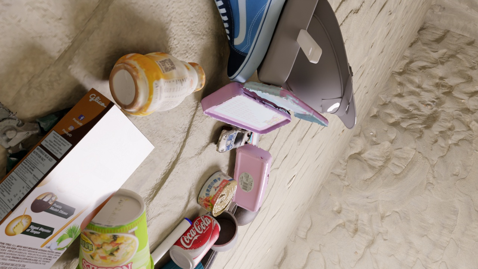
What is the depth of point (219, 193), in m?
0.691
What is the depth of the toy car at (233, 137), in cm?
65.0
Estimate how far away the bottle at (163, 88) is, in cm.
37.1
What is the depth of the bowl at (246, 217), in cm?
94.8
